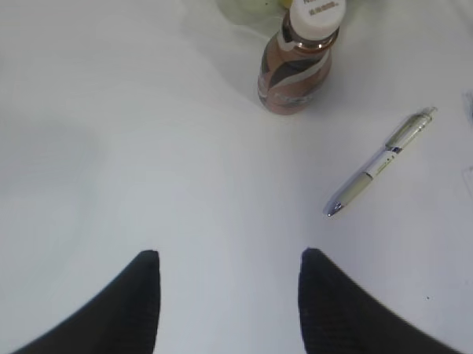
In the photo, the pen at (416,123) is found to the right of the gripper.
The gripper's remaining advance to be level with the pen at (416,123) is 271mm.
